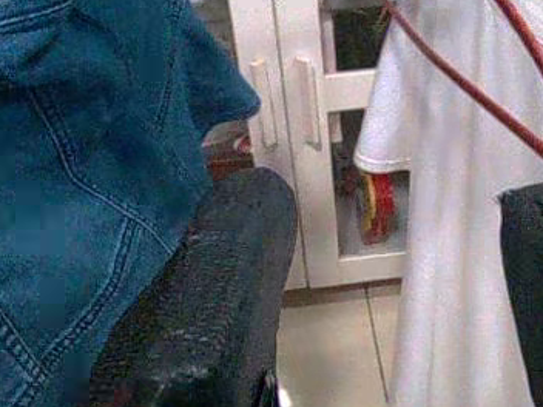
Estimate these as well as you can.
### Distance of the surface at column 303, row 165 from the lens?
1.000 metres

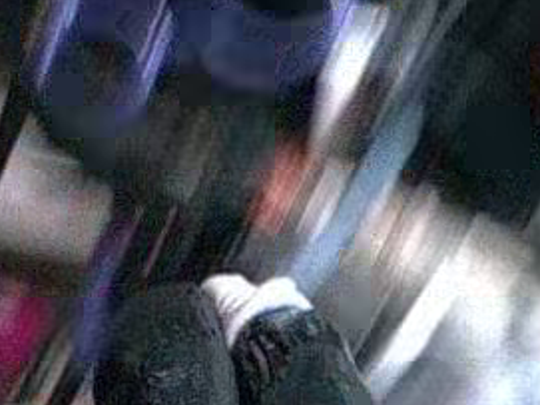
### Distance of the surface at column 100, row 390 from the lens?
0.068 metres

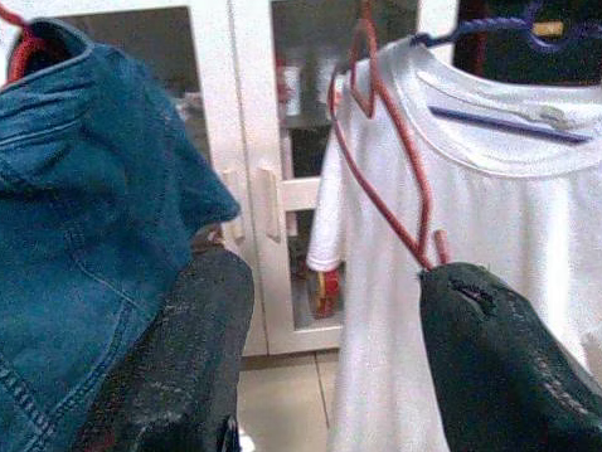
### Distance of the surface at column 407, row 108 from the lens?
0.465 metres

